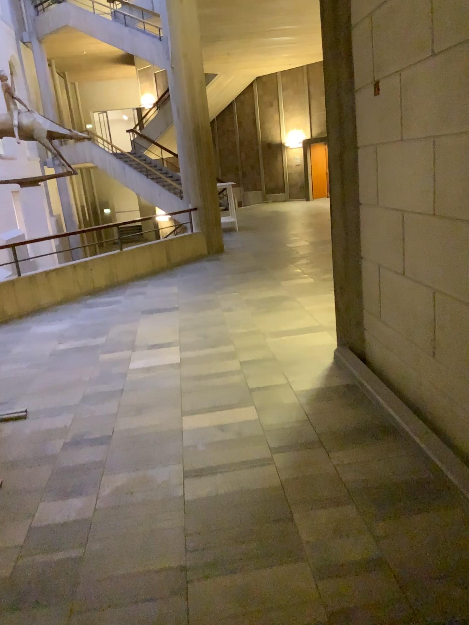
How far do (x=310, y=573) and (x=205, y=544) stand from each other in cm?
48

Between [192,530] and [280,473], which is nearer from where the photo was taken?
[192,530]

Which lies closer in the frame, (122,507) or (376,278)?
(122,507)

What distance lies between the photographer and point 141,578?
83.5 inches

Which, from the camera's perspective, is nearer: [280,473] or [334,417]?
[280,473]

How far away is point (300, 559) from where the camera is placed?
2135 mm

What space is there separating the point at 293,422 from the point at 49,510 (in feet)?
4.87

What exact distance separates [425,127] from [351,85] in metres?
1.19

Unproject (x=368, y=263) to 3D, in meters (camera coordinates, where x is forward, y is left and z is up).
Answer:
(3.79, -0.99, 0.31)

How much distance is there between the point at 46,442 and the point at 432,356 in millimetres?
2423

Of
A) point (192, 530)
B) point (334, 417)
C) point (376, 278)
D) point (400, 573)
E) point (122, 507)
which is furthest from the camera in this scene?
point (376, 278)

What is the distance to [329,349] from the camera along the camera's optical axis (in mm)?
4492

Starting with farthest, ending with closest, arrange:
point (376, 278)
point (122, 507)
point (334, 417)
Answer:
point (376, 278)
point (334, 417)
point (122, 507)

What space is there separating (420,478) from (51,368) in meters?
3.32

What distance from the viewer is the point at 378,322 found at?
374cm

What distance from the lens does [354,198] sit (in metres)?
3.89

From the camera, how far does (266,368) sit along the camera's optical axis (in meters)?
4.17

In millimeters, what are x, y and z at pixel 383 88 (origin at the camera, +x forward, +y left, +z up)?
(3113, -900, 1306)

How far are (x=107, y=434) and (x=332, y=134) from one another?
2.65 metres

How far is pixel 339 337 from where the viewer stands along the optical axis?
4.37 meters

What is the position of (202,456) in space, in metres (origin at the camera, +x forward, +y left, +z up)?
(2.98, 0.18, -0.87)

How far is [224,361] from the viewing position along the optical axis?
4.41 meters

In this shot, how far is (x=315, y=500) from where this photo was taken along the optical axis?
249 cm
